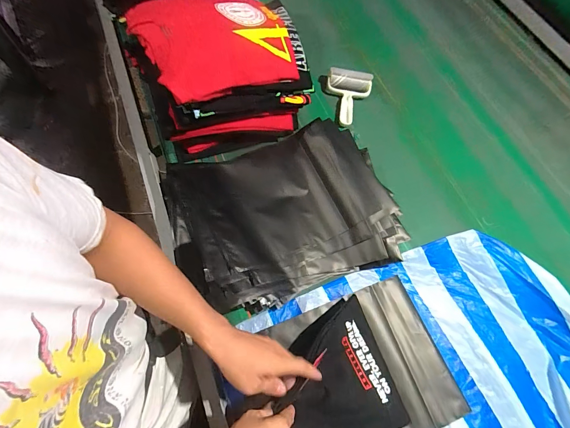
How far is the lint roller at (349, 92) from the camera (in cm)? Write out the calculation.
Endpoints: (346, 69), (346, 127)
Real size ≈ 15.4 cm
Size in pixels = 127 − 69 = 58 px
Focal length ≈ 290 px
Depth = focal length × real size / size in pixels = 290 × 15.4 / 58 = 77.0 cm
